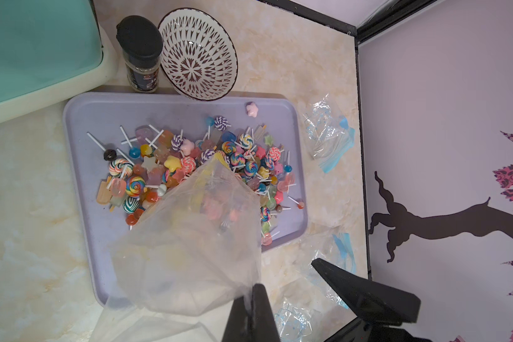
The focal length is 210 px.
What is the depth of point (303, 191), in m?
0.460
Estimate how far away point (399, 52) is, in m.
0.565
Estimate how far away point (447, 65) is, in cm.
48.8
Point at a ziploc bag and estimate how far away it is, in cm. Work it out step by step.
Location: (330, 134)
Edges: (307, 107), (341, 155)
Apparent size = √((341 - 307)² + (155 - 107)²) = 59 px
True size ≈ 12.6 cm
Depth = focal length · true size / apparent size = 210 · 12.6 / 59 = 44.8 cm
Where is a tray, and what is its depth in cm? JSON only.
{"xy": [96, 113], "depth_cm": 27.6}
